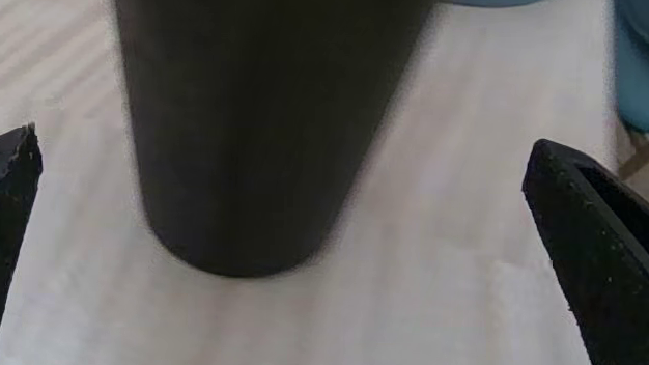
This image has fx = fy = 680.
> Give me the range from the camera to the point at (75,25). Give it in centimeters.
28.4 cm
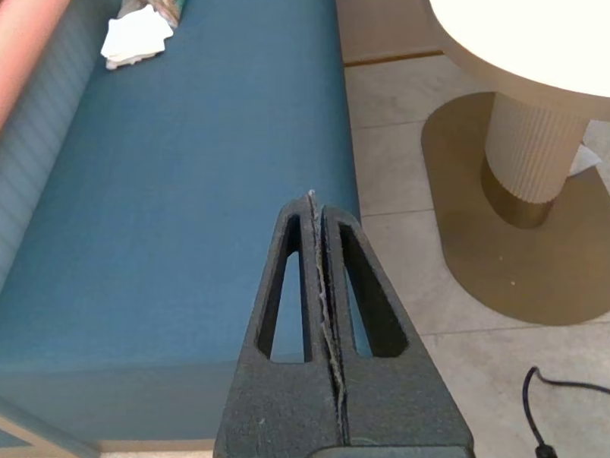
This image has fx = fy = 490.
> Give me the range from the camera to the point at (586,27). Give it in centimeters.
40.6 cm
